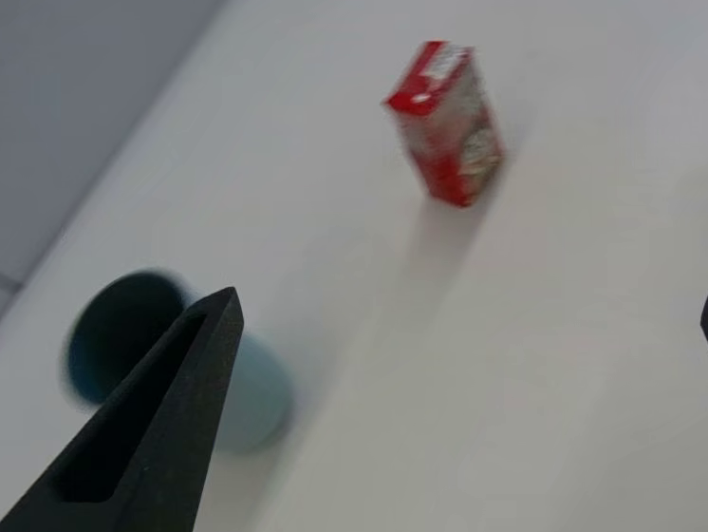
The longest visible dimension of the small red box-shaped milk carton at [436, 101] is 9.2cm.
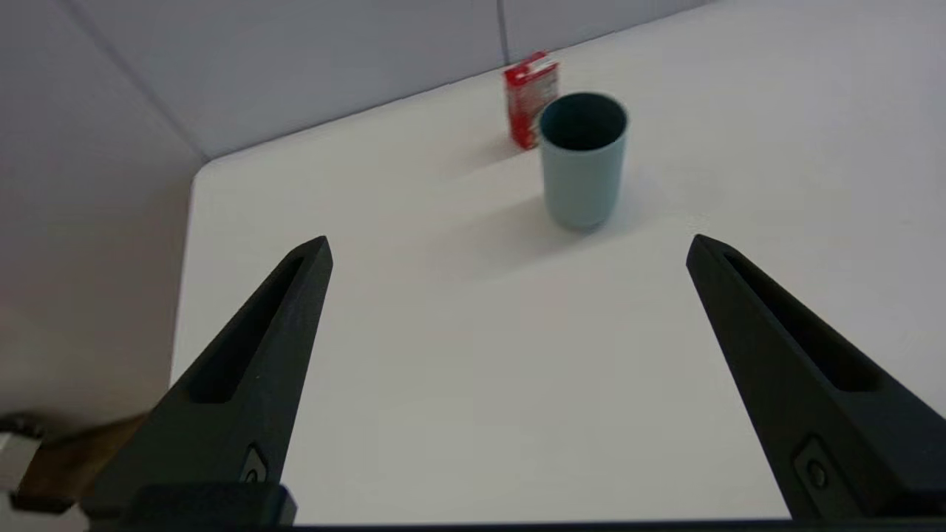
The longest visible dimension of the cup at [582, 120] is 11.6cm.
